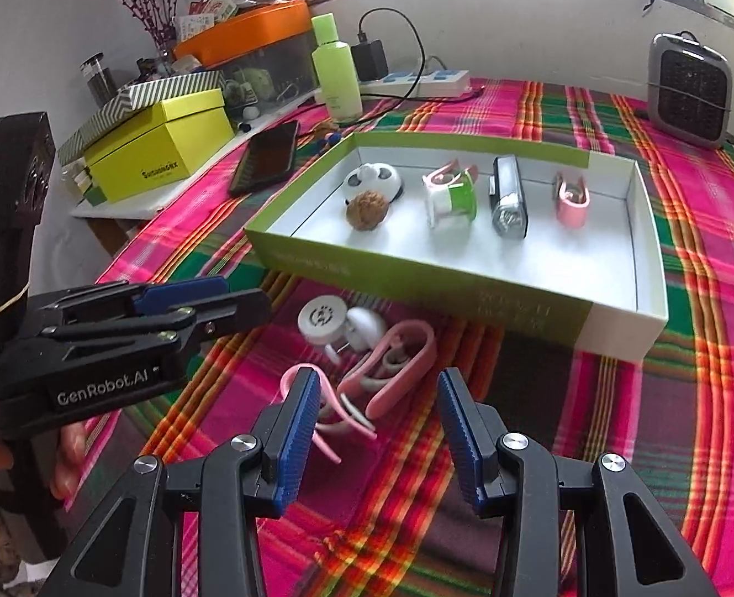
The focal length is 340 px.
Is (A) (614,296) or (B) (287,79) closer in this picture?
(A) (614,296)

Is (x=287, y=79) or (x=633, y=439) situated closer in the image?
(x=633, y=439)

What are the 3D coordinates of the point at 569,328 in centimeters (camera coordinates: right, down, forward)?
(9.0, 1.3, 13.2)

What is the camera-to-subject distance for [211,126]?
0.463m

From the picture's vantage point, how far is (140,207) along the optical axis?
1.430 feet

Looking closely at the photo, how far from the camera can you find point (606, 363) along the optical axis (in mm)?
131

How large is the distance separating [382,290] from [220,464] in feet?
0.424

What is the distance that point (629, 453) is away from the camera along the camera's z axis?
10.1 centimetres

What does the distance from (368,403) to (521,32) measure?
633 millimetres

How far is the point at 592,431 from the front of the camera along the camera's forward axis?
4.49 inches

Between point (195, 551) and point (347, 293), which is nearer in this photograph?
point (195, 551)

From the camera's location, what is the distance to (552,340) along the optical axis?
14.4cm

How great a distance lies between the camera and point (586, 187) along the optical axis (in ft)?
0.613

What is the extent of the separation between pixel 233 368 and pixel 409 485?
0.117 metres

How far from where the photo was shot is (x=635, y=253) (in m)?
0.159

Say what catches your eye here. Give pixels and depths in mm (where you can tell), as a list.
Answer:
- pink looped silicone strap [403, 372]: 139 mm
- shallow green-sided cardboard tray [626, 317]: 109 mm
- plaid cloth [709, 363]
- walnut [368, 207]: 218 mm

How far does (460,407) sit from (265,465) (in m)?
0.056

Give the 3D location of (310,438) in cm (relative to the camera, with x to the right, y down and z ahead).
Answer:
(-1.8, 4.3, 9.8)
